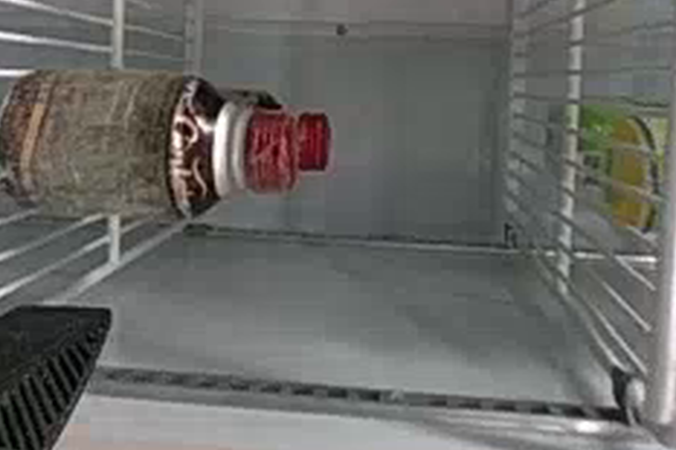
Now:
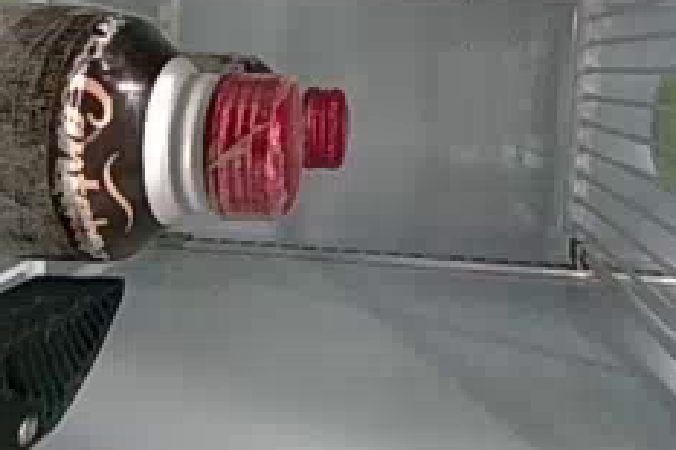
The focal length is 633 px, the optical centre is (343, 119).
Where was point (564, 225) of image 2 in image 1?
[500, 214]
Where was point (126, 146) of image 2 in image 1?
[204, 152]
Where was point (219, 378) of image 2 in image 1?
[242, 309]
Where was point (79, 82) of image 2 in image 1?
[180, 118]
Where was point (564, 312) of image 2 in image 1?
[491, 274]
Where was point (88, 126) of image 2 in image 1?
[185, 142]
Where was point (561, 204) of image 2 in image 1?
[498, 198]
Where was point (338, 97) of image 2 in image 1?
[322, 119]
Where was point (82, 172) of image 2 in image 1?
[182, 166]
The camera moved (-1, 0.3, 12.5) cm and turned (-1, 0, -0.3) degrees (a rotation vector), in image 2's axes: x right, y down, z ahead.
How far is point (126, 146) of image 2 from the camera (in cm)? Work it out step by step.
Match in image 1: (204, 152)
Lens distortion: small
Without the rotation = (204, 152) rotated by (1, 0, 0.3) degrees = (204, 140)
Shift in x = 204 − 126 = 78 px
Pixels from centre = 204 − 343 = -139 px
Depth = (focal length × move right − pixels from centre × move ahead) / shift = (633 × (-1) − (-139) × 12.5) / 78 = (-633 − (-1737.5)) / 78 = 1104.5 / 78 = 14.2 cm
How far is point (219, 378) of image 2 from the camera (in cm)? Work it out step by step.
Match in image 1: (242, 309)
Lens distortion: small
Without the rotation = (242, 309) rotated by (1, 0, 0.3) degrees = (242, 296)
Shift in y = 296 − 378 = -82 px
Pixels from centre = 296 − 119 = 177 px
Depth = (focal length × move down − pixels from centre × move ahead) / shift = (633 × 0.3 − 177 × 12.5) / (-82) = (189.9 − 2212.5) / (-82) = -2022.6 / (-82) = 24.7 cm
